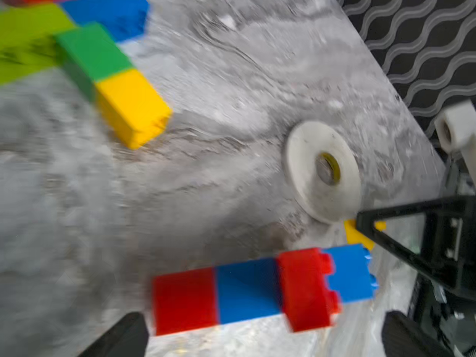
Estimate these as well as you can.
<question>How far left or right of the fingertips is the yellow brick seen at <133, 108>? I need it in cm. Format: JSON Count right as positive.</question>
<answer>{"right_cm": -9.3}</answer>
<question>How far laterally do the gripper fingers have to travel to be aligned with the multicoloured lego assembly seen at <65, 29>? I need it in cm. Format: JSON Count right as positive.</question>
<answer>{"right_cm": -13.4}</answer>
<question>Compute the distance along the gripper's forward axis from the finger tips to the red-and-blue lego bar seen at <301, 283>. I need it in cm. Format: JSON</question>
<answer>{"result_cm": 2.0}</answer>
